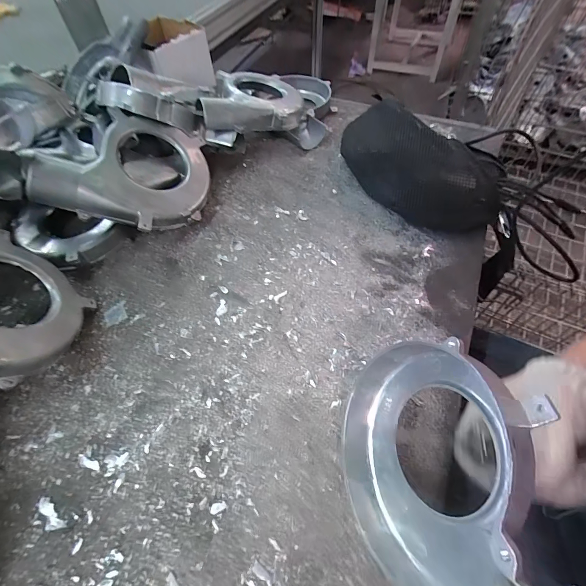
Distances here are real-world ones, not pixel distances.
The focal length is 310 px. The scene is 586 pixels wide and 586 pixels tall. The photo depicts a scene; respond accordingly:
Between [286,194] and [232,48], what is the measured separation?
2316mm

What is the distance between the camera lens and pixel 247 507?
0.860 feet

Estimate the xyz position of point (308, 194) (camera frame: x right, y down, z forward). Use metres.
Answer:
(0.024, -0.150, 0.480)

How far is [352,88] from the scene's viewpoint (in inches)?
84.20

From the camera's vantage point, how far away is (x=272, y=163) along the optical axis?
0.523 metres

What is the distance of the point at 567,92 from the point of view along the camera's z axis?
1248 mm

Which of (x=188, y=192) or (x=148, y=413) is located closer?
(x=148, y=413)

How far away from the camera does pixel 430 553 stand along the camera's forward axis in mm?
208

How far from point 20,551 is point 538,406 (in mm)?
388

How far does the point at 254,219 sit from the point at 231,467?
1.027ft

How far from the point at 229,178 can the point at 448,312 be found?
0.377 meters

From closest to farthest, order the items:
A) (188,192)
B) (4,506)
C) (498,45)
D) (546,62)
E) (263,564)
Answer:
(263,564), (4,506), (188,192), (546,62), (498,45)

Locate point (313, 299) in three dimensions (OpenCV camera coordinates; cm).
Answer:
(2.5, 0.8, 37.4)

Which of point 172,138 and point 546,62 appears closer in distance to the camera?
point 172,138

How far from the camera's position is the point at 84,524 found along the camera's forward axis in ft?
0.846

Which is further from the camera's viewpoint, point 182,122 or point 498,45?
point 498,45

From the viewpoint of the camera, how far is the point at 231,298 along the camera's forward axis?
1.244 ft

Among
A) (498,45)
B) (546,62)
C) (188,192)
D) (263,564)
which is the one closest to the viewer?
(263,564)

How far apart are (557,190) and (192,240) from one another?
5.154 feet

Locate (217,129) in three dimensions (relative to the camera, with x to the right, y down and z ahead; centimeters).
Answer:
(-11.4, -24.8, 47.6)

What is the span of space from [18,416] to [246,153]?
469 mm

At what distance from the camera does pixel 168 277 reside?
0.396 metres

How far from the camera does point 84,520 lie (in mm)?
259
